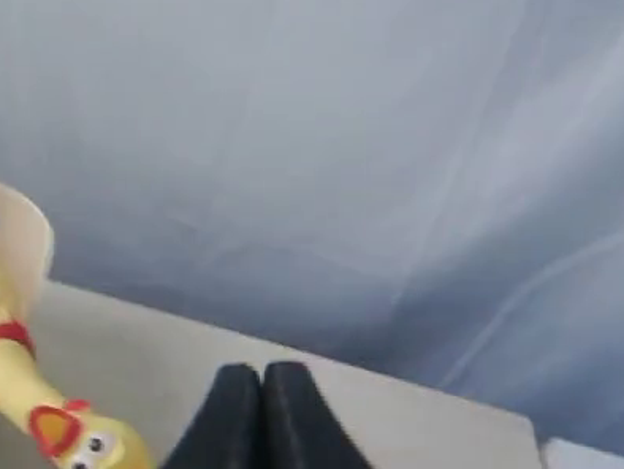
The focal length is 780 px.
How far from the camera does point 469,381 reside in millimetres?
953

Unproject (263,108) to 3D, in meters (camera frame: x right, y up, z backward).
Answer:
(-0.044, 0.115, -0.709)

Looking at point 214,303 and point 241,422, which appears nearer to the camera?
point 241,422

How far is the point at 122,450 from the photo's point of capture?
1.142 ft

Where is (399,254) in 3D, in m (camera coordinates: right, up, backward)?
(0.091, -0.020, -0.817)

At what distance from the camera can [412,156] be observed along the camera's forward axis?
2.406ft

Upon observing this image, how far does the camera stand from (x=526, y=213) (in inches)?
30.36

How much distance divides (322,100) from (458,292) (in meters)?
0.28

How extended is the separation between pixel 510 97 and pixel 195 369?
0.37m

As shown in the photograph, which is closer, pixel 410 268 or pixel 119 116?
pixel 119 116

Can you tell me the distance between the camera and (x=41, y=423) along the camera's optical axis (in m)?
0.36

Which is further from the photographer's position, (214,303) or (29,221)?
(214,303)

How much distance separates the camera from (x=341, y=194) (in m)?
0.77

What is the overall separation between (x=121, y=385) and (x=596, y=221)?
0.47 metres

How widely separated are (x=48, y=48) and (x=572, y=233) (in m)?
0.53

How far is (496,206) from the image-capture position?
0.77 m

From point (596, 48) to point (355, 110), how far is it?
203mm

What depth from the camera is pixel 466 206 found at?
769mm

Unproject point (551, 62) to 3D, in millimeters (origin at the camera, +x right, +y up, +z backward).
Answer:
(199, 143, -662)

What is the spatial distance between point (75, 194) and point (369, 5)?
368mm

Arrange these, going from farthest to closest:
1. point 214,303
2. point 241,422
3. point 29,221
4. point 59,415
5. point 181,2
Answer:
1. point 214,303
2. point 181,2
3. point 29,221
4. point 59,415
5. point 241,422

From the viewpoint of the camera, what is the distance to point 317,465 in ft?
0.28

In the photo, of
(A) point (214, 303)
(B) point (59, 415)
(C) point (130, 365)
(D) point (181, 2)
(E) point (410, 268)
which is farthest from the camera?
(A) point (214, 303)
